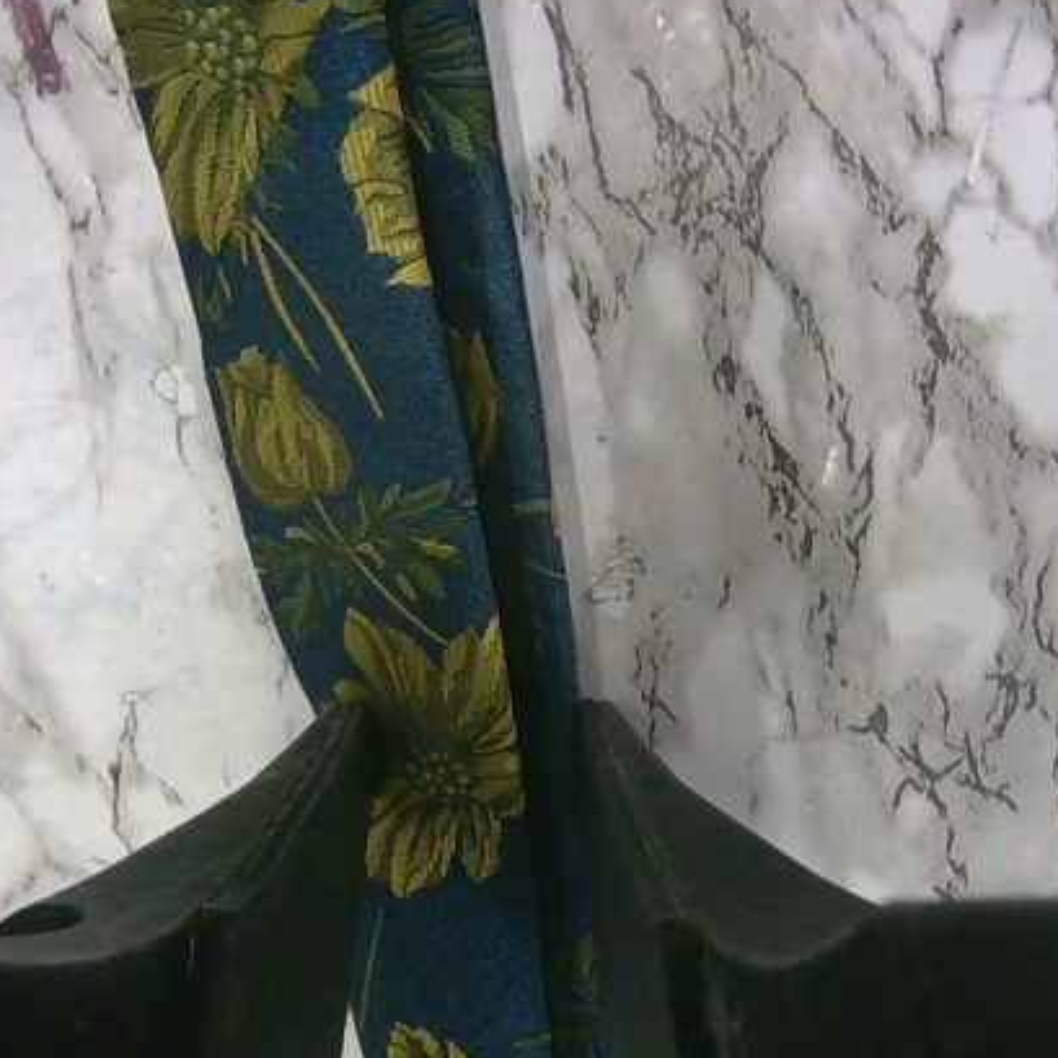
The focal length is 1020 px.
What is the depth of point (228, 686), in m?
0.159
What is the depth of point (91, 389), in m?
0.147
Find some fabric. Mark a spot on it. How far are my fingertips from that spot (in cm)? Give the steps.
Where the fingertips would meet: at (475, 727), depth: about 14.9 cm
Fabric: at (316, 102), depth: about 11.7 cm
Ahead = object depth - fingertip depth = 11.7 - 14.9 = -3.2 cm
Right of the fingertips: about -1.7 cm
Down from the fingertips: about -7.6 cm
Total distance = sqrt(ahead^2 + right^2 + down^2) = sqrt((-3.2)^2 + (-1.7)^2 + (-7.6)^2) = 8.4 cm
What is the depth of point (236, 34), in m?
0.117
